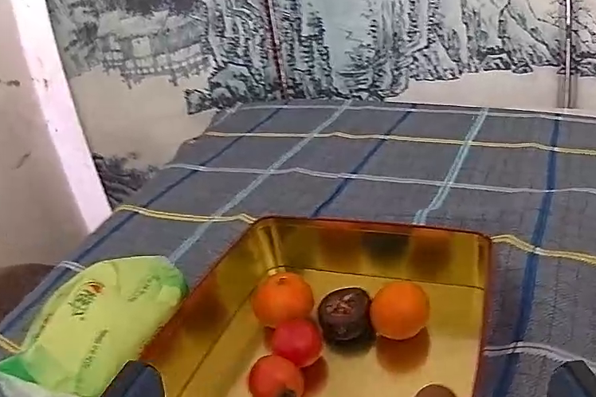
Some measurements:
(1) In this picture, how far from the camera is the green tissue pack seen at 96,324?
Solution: 10.3 in.
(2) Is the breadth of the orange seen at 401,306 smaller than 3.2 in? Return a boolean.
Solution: True
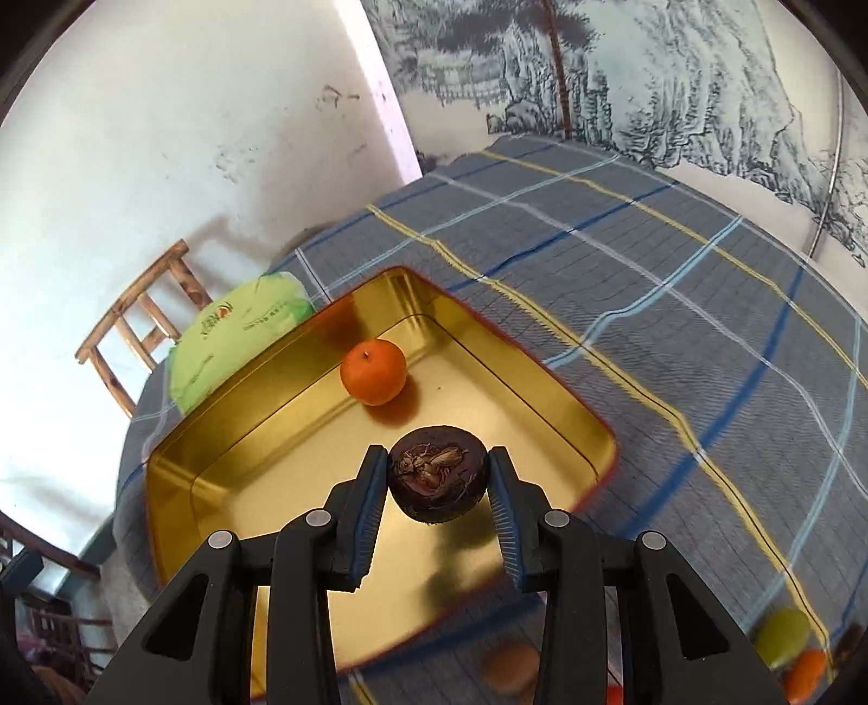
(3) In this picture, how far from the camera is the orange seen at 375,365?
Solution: 7.3 in.
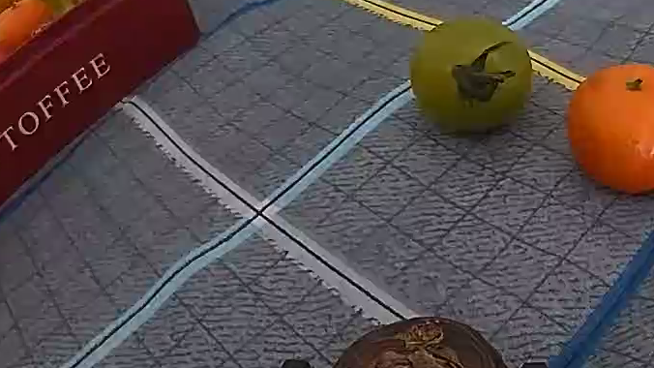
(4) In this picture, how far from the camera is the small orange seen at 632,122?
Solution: 5.7 in.
